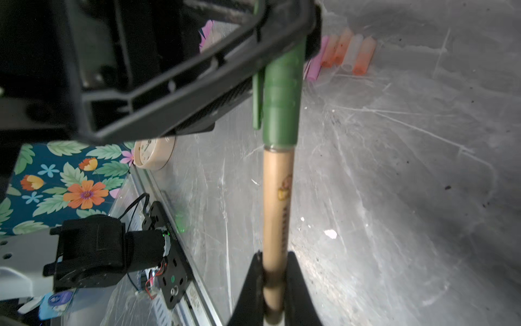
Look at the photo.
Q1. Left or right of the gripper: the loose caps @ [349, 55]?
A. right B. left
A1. A.

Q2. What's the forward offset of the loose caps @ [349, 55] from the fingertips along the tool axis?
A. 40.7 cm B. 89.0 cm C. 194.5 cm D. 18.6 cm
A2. D.

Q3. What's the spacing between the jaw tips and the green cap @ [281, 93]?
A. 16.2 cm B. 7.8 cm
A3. B.

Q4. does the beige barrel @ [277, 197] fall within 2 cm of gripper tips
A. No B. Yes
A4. A.

